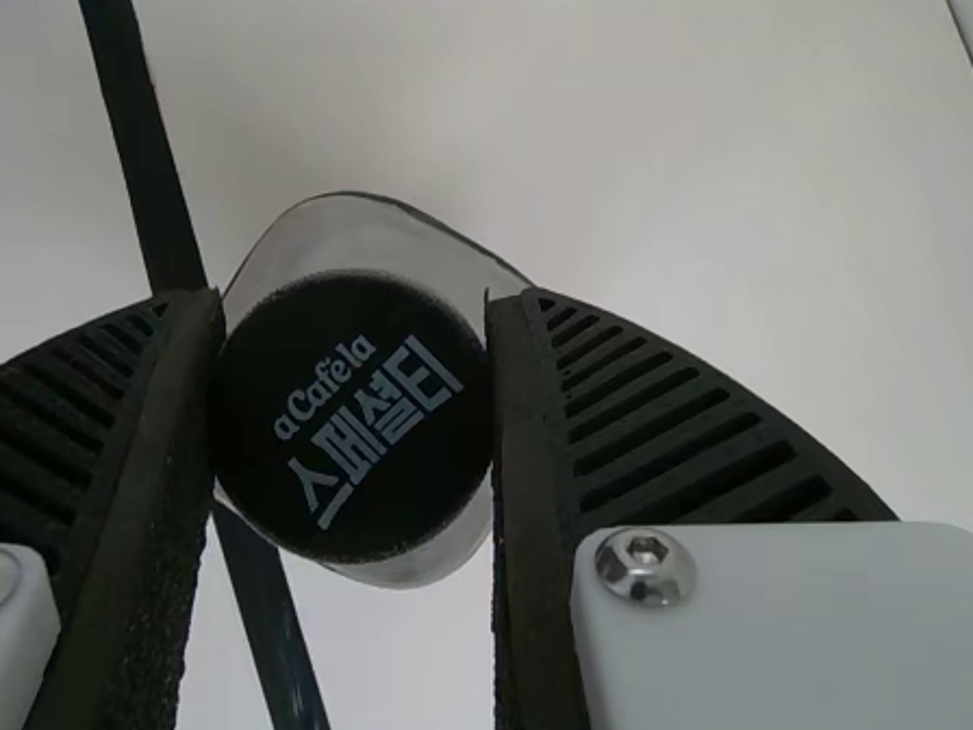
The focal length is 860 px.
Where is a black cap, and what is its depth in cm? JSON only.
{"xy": [352, 431], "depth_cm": 10.9}
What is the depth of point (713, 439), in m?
0.085
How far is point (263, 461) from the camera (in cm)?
11.0
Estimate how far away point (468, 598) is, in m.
0.291
